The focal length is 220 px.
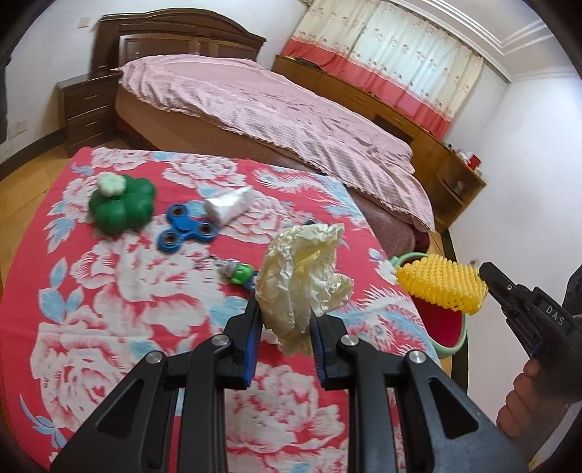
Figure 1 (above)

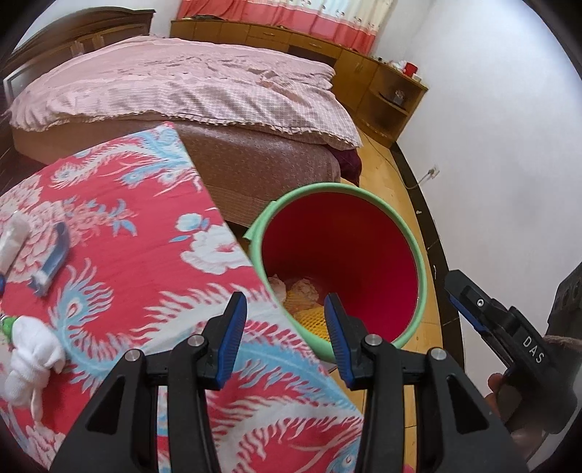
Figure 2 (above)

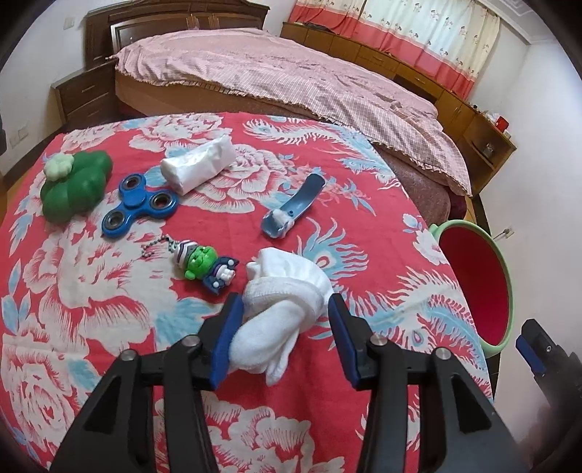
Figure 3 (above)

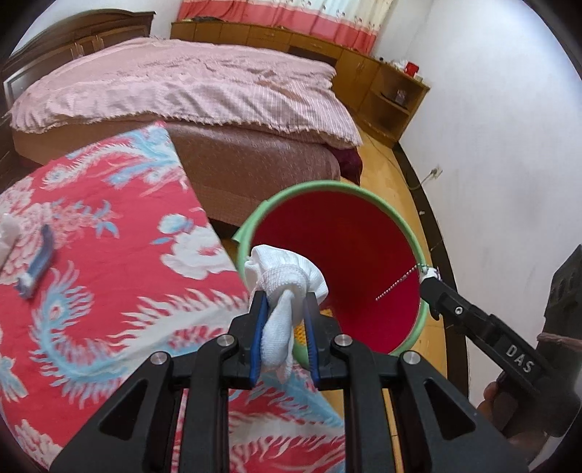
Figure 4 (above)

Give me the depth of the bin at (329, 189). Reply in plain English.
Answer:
Roughly 301mm.
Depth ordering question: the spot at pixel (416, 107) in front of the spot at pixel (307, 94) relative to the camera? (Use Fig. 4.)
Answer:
no
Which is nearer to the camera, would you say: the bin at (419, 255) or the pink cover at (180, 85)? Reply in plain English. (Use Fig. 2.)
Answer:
The bin is nearer the lens.
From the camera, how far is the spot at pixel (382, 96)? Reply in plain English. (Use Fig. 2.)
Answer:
The depth is 1819mm.
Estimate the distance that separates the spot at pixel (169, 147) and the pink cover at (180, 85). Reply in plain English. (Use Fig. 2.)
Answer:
It's about 453mm.
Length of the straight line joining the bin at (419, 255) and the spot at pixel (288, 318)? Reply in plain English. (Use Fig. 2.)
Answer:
I'd say 223mm.
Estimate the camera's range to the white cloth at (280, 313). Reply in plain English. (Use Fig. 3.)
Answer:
Around 102mm.
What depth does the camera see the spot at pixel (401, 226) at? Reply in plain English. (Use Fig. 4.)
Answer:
Estimated at 291mm.
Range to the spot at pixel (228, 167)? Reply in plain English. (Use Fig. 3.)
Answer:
Its depth is about 217mm.
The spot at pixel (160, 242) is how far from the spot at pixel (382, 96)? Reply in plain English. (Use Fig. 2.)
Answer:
~2475mm
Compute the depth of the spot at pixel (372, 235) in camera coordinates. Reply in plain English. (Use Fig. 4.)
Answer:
330mm from the camera.
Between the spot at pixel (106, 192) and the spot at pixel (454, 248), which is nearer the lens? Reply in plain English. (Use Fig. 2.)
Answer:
the spot at pixel (106, 192)
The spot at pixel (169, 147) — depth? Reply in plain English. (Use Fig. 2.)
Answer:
260mm or so.
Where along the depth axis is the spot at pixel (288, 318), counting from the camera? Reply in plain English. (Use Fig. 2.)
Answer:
Roughly 180mm from the viewpoint.
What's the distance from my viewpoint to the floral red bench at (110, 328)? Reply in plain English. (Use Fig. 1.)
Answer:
Depth: 141mm.
